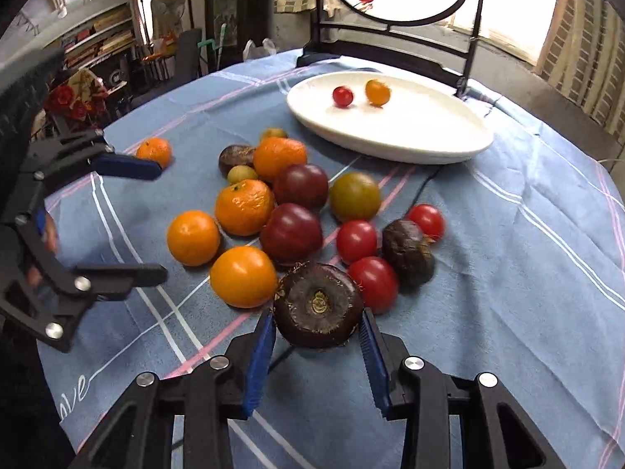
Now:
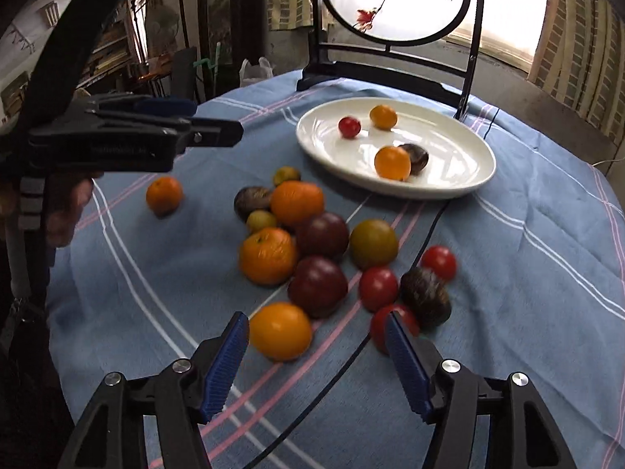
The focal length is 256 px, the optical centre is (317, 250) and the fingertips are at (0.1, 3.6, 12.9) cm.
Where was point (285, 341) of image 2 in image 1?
[249, 287]
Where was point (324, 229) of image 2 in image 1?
[303, 179]
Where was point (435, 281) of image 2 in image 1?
[417, 234]
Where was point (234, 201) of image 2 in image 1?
[218, 158]
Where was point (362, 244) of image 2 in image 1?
[341, 195]
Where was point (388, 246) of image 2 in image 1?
[370, 200]
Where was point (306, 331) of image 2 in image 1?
[271, 276]
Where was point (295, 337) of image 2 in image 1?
[259, 282]
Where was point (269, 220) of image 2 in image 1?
[250, 174]
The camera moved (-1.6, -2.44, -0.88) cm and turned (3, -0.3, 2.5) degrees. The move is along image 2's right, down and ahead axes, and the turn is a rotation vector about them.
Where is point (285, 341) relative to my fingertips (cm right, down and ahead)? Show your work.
In image 1: (249, 287)
Lens distortion: too large to triangulate
Depth by eye ≈ 13.7 cm
Right of the camera ≈ -1.8 cm
Down from the camera ≈ 5.2 cm
Offset = (right, down, depth) - fingertips = (-1.8, 5.2, 13.7) - (0.1, 3.6, 12.9) = (-1.9, 1.6, 0.8) cm
Is that point where the fingertips would close? maybe
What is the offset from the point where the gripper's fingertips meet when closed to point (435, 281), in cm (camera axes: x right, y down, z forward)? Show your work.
In image 1: (417, 234)
Lens distortion: too large to triangulate
Depth by eye ≈ 14.7 cm
Right of the camera ≈ 7.4 cm
Down from the camera ≈ 1.9 cm
Offset = (right, down, depth) - fingertips = (7.4, 1.9, 14.7) - (0.1, 3.6, 12.9) = (7.3, -1.7, 1.8) cm
Is that point where the fingertips would close? no
